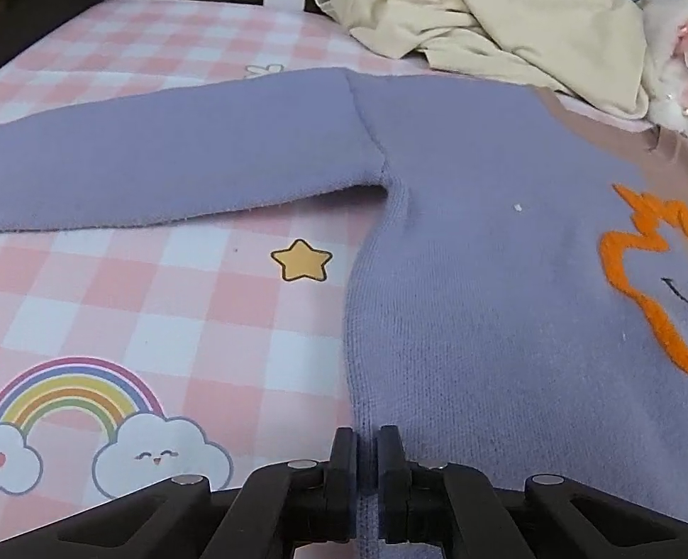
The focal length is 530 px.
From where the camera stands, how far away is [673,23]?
387mm

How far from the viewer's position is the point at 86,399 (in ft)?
0.526

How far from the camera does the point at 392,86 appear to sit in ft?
1.104

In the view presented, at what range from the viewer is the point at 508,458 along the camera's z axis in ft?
0.520

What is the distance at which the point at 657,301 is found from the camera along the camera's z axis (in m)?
0.234

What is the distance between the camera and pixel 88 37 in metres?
0.366

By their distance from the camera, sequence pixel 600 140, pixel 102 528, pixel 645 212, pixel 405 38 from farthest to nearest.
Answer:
1. pixel 405 38
2. pixel 600 140
3. pixel 645 212
4. pixel 102 528

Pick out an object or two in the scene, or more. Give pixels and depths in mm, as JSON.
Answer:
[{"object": "checked sheet", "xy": [170, 278], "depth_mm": 204}]

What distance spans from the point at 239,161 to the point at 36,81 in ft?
0.622

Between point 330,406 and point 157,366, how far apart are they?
0.062 m

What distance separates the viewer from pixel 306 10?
0.457 m

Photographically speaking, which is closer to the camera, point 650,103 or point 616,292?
point 616,292

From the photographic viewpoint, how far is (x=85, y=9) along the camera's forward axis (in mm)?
416

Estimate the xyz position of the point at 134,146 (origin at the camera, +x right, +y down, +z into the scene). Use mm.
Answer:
(-110, -70, 257)

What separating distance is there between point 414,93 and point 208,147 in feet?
0.483

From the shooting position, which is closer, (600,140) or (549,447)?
(549,447)

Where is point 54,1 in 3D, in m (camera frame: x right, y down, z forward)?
(-0.251, -0.243, 0.363)

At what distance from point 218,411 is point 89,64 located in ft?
0.972
